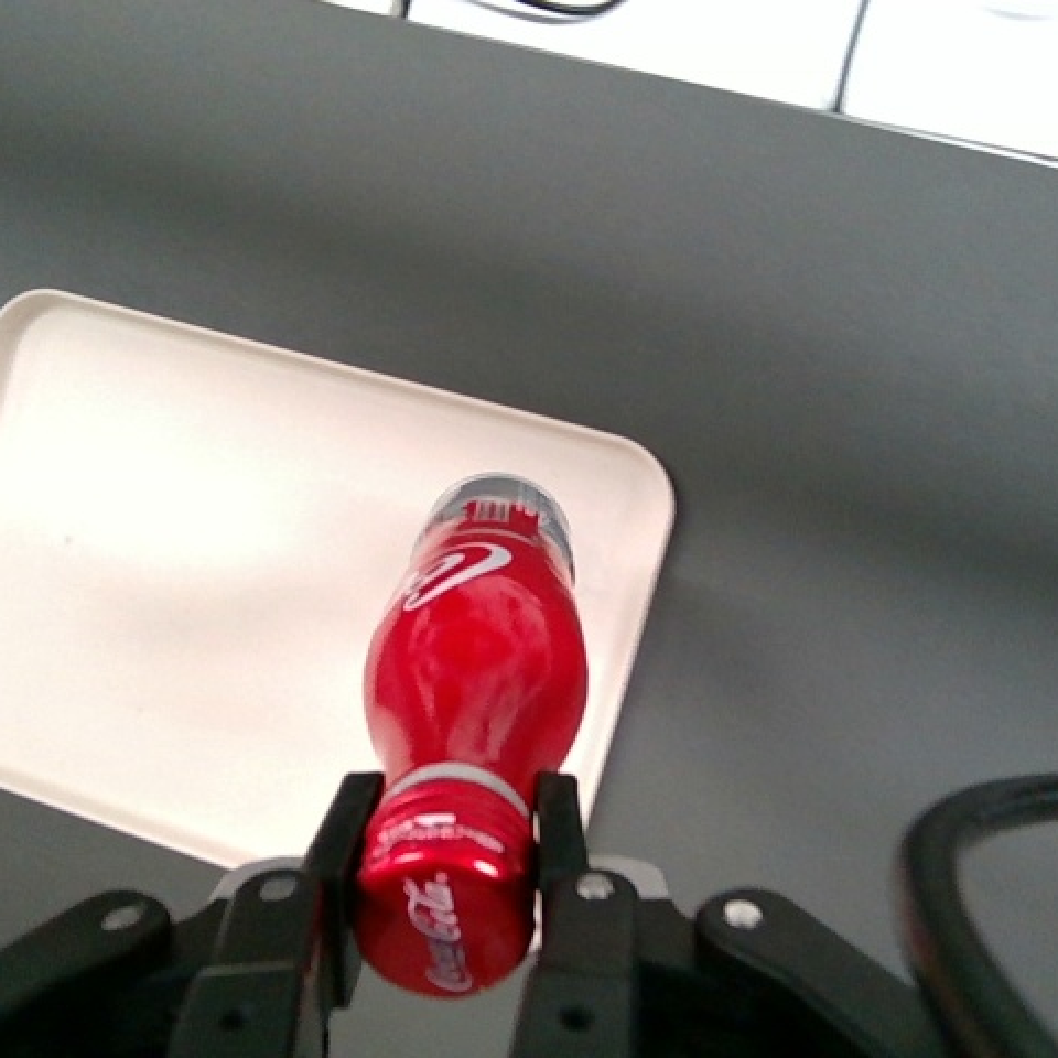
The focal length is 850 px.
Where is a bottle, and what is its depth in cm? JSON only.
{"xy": [470, 651], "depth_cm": 17.3}
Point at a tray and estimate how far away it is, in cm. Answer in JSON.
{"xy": [159, 576], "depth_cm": 45.6}
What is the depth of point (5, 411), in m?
0.47
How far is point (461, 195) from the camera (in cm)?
44.6
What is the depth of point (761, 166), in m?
0.43
